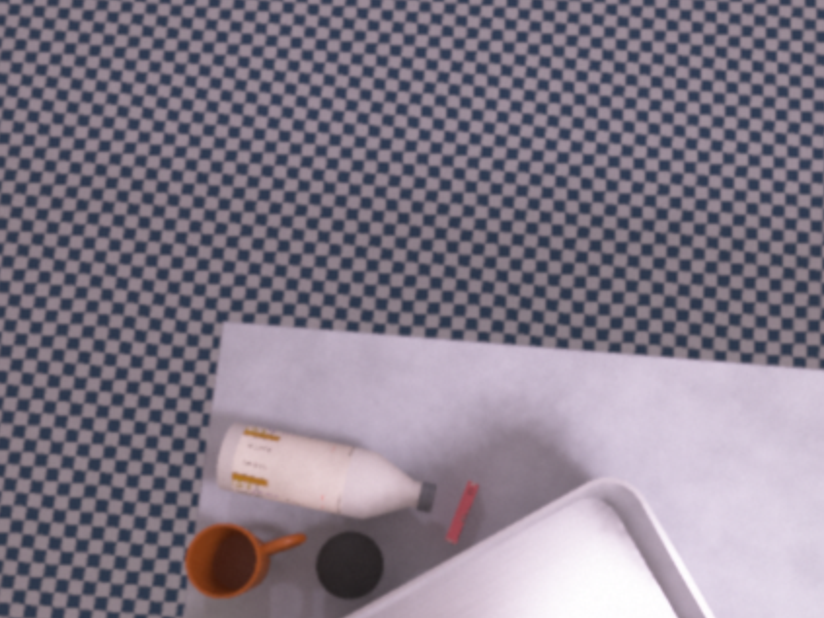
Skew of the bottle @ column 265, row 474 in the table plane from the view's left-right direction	13 deg
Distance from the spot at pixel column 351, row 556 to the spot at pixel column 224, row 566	6 inches
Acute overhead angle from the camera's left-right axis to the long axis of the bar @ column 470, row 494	68 deg
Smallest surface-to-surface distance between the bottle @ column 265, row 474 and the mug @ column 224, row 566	1 inch
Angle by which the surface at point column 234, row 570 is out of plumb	90 deg
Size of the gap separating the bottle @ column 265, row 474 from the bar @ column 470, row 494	1 inch
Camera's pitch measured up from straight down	16 deg
